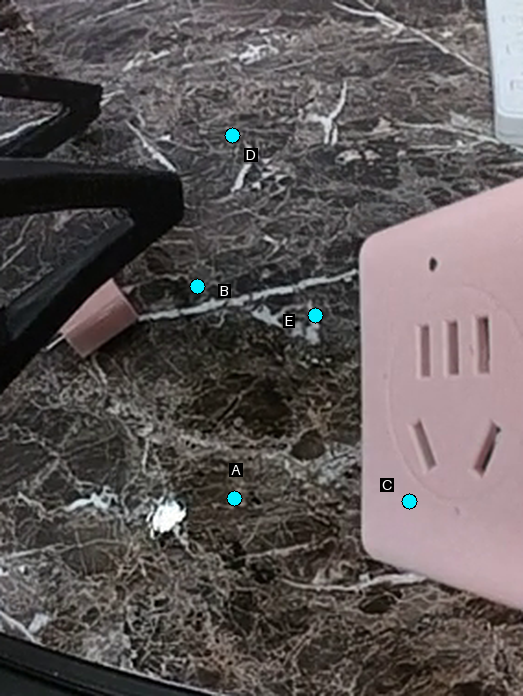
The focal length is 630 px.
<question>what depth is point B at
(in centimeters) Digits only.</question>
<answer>37.9</answer>
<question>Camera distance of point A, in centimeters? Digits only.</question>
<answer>30.8</answer>
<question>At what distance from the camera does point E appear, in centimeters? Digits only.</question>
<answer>34.9</answer>
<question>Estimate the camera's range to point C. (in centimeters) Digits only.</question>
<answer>9.4</answer>
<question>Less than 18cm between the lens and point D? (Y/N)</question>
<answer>N</answer>
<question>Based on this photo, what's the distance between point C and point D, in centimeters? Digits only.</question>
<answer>39.2</answer>
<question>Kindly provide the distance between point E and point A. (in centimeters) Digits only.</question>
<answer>11.0</answer>
